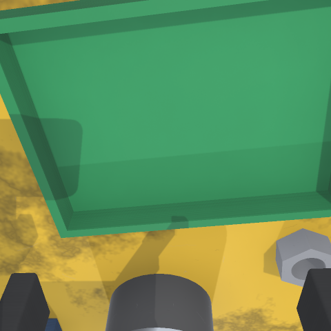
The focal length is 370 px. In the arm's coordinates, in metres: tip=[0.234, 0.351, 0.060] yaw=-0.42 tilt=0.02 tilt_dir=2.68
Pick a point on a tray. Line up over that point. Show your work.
Tray: at (188, 107)
Where the gripper would land: (174, 119)
Offset right in the image ≈ 0.007 m
Offset up in the image ≈ 0.008 m
Image right, in the arm's axes = (cos(yaw), sin(yaw)) = (cos(-0.42), sin(-0.42)) = (0.913, -0.408)
Image up, in the arm's axes = (-sin(yaw), cos(yaw)) = (0.408, 0.913)
Move = offset right * image right + offset up * image up = 0.007 * (0.913, -0.408) + 0.008 * (0.408, 0.913) = (0.010, 0.004) m
Target = tip + move = (0.234, 0.351) + (0.010, 0.004) = (0.244, 0.355) m
Length of the move = sqrt(0.010^2 + 0.004^2) = 0.011 m
Lined up to begin with (within 0.02 m)? 0.011 < 0.02, so yes
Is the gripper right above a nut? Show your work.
Nut: at (301, 249)
Where the gripper would land: (174, 119)
Offset right in the image ≈ 0.090 m
Offset up in the image ≈ -0.098 m
Image right, in the arm's axes = (cos(yaw), sin(yaw)) = (cos(-0.42), sin(-0.42)) = (0.913, -0.408)
Image up, in the arm's axes = (-sin(yaw), cos(yaw)) = (0.408, 0.913)
Move = offset right * image right + offset up * image up = 0.090 * (0.913, -0.408) + (-0.098) * (0.408, 0.913) = (0.042, -0.126) m
Target = tip + move = (0.234, 0.351) + (0.042, -0.126) = (0.276, 0.225) m
Length of the move = sqrt(0.042^2 + (-0.126)^2) = 0.133 m
Lined up (within 0.02 m)? 0.133 >= 0.02, so no
